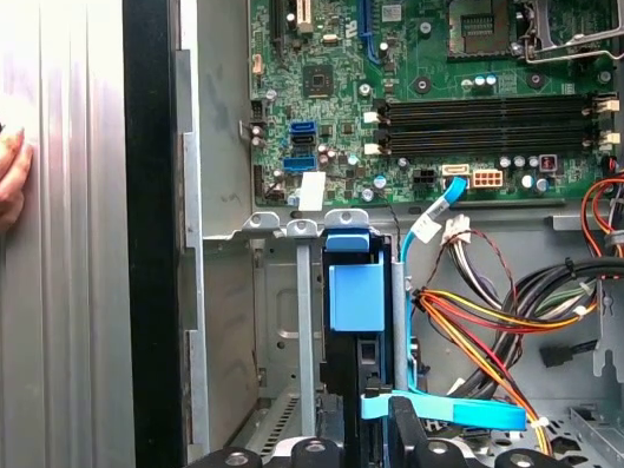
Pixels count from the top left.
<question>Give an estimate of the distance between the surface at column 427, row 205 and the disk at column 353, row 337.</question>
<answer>Approximately 16.7cm.</answer>
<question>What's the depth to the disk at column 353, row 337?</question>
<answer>Approximately 18.5cm.</answer>
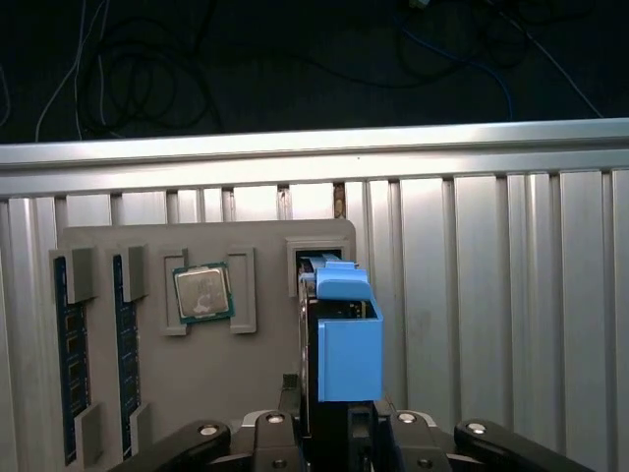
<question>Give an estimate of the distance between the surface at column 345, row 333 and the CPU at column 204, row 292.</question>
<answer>Approximately 17.0cm.</answer>
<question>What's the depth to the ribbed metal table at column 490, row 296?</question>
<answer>Approximately 28.6cm.</answer>
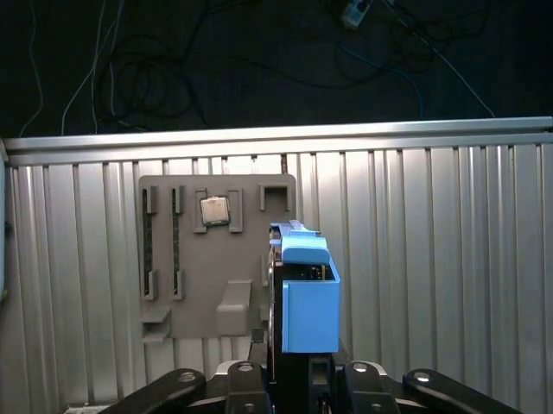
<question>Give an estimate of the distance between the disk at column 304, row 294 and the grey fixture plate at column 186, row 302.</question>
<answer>Approximately 37.8cm.</answer>
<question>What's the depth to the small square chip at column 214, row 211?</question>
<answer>Approximately 44.1cm.</answer>
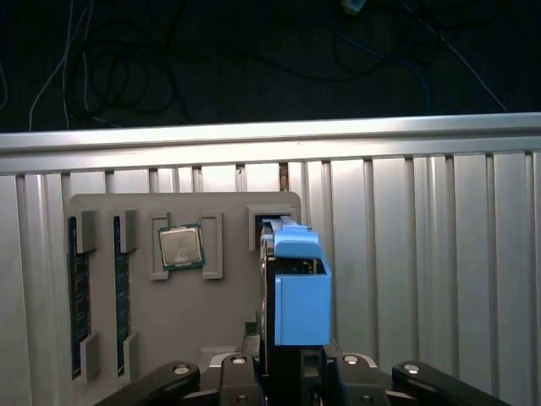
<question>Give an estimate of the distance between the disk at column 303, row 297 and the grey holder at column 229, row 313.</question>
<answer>Approximately 21.1cm.</answer>
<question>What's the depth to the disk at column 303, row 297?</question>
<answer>Approximately 11.0cm.</answer>
